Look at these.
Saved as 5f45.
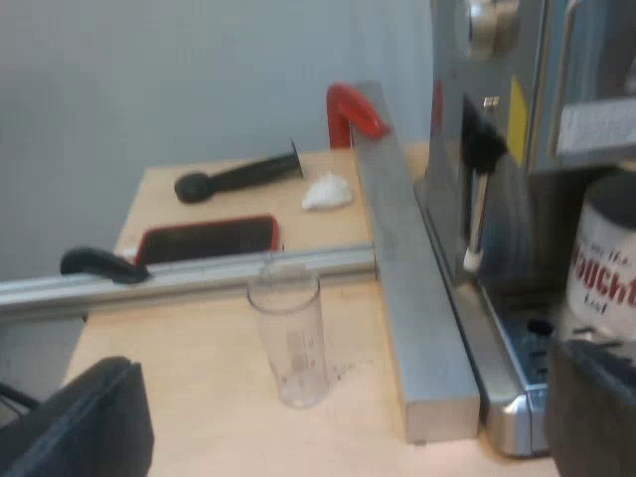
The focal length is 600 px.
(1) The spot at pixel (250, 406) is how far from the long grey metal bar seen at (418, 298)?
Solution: approx 16 cm
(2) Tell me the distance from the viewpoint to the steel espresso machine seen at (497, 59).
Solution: Close to 33 cm.
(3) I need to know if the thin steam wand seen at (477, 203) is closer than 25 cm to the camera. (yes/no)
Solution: no
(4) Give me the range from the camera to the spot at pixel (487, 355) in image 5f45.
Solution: Around 43 cm.
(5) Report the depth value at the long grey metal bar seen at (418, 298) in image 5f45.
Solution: 48 cm or so.
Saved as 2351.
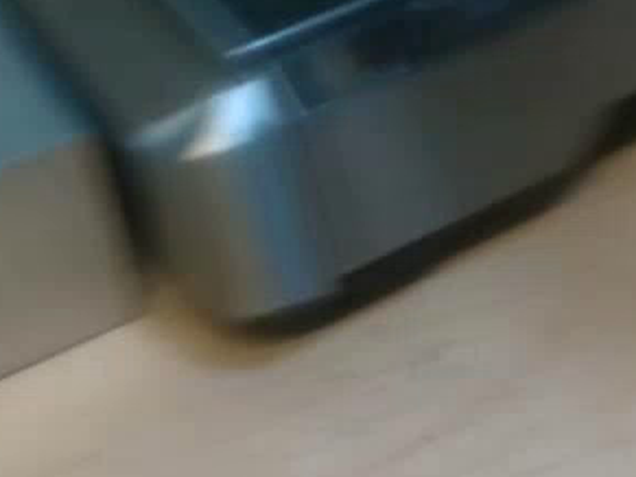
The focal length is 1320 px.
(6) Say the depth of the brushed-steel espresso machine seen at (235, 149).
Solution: Depth: 22 cm.
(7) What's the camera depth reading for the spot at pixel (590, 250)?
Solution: About 27 cm.
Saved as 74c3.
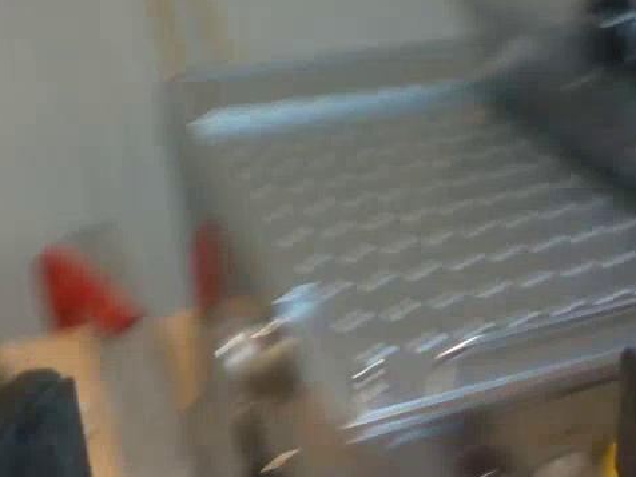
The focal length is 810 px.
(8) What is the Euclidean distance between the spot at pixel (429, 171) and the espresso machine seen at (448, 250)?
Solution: That's roughly 6 cm.
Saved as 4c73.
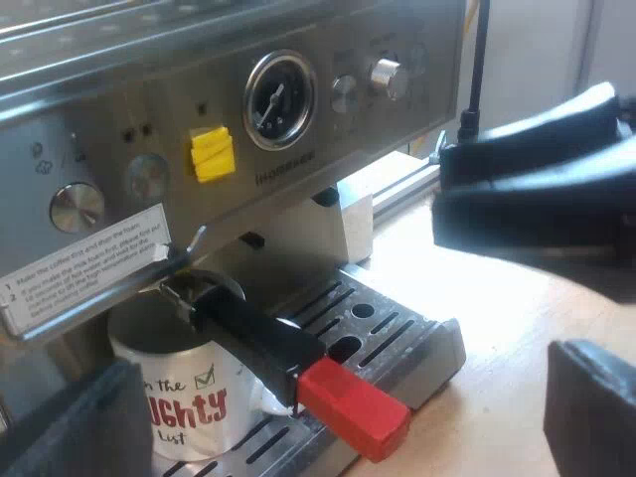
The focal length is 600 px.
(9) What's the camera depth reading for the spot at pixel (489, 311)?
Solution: It's about 57 cm away.
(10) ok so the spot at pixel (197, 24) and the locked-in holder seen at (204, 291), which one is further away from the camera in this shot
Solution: The locked-in holder seen at (204, 291) is deeper.
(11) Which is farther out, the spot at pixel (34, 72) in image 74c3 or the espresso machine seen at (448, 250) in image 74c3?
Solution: The spot at pixel (34, 72) in image 74c3, by depth.
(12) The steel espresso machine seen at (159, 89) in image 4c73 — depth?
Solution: Roughly 23 cm from the viewpoint.
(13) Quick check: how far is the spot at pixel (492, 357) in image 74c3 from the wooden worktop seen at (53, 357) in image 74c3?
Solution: Estimated: 54 cm.
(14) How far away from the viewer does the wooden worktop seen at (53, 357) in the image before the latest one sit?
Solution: Approximately 71 cm.
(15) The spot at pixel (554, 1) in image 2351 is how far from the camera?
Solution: Roughly 24 cm.
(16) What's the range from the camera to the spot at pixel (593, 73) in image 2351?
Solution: Maybe 25 cm.
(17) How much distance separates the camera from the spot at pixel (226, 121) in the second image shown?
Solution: I'd estimate 22 cm.
